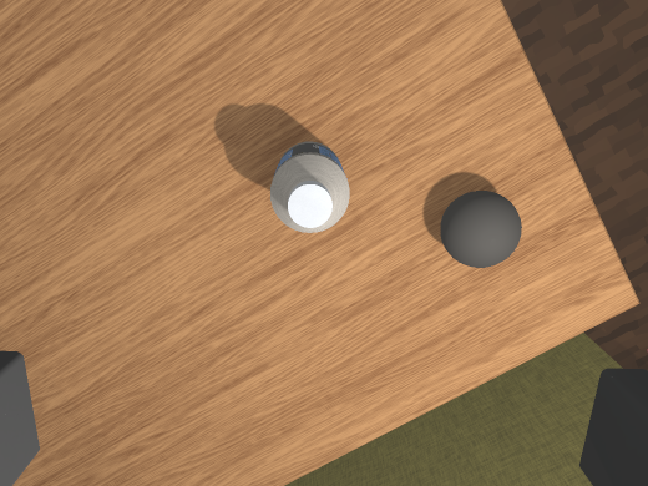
distance camera to the ball seen at (480, 228) = 40.7 cm.
the bottle seen at (309, 188) camera distance = 33.4 cm.
the surface at (328, 119) distance from viewpoint = 44.0 cm.
lens-to-surface at (449, 433) distance = 81.5 cm.
distance from camera to the surface at (212, 152) = 44.5 cm.
the surface at (393, 379) depth estimate = 52.1 cm.
the surface at (444, 71) camera depth = 43.1 cm.
the surface at (317, 328) depth (from camera) = 50.0 cm.
